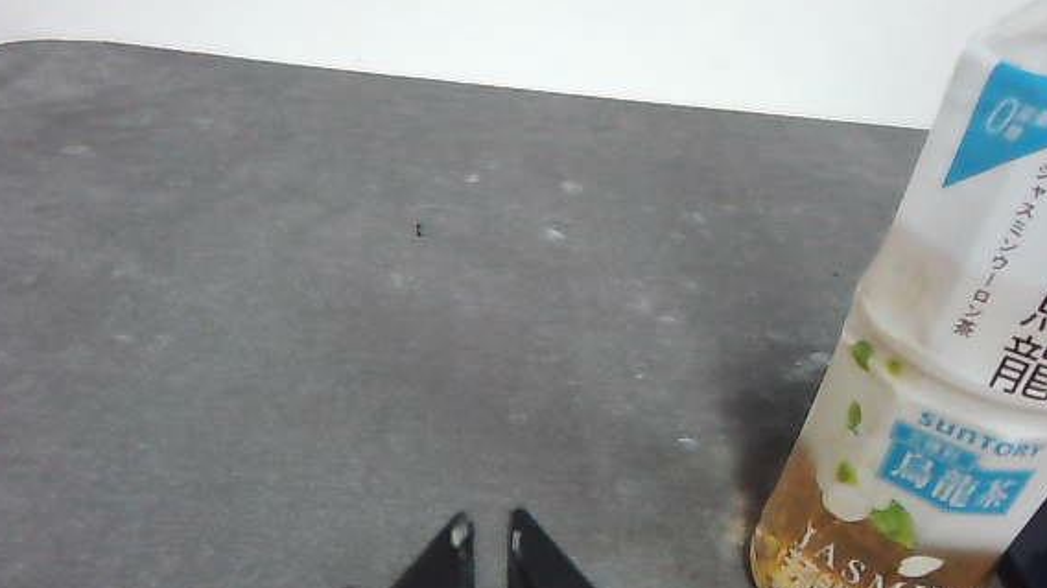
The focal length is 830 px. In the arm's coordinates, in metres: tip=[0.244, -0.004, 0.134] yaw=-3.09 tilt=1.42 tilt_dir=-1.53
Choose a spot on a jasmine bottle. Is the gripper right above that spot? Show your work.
Jasmine bottle: at (933, 375)
Spot straight below the gripper: below the picture
Offset right in the picture: about 0.104 m
Offset up in the picture: about 0.077 m
Picture right, in the arm's axes = (cos(yaw), sin(yaw)) = (cos(-3.09), sin(-3.09)) = (-0.999, -0.052)
Picture up, in the arm's axes = (-sin(yaw), cos(yaw)) = (0.052, -0.999)
Move = offset right * picture right + offset up * picture up = 0.104 * (-0.999, -0.052) + 0.077 * (0.052, -0.999) = (-0.100, -0.082) m
Target = tip + move = (0.244, -0.004) + (-0.100, -0.082) = (0.144, -0.086) m
Length of the move = sqrt((-0.100)^2 + (-0.082)^2) = 0.129 m
Lined up (within 0.02 m)? 0.129 >= 0.02, so no
